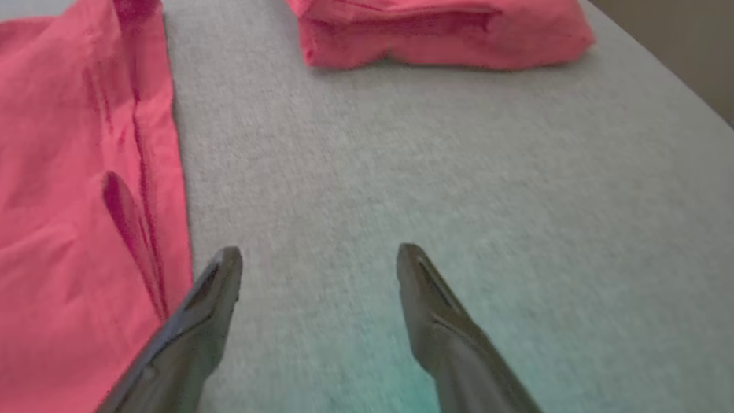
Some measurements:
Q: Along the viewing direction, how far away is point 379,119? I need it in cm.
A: About 18 cm from the camera.
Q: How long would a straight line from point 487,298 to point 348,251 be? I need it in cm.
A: Around 5 cm.
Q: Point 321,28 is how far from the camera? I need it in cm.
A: Point 321,28 sits about 18 cm away.
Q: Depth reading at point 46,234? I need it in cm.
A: It's roughly 11 cm from the lens.
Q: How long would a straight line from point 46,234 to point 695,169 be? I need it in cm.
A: About 26 cm apart.
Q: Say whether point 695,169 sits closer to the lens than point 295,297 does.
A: no
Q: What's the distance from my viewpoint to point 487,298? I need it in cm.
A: About 14 cm from the camera.
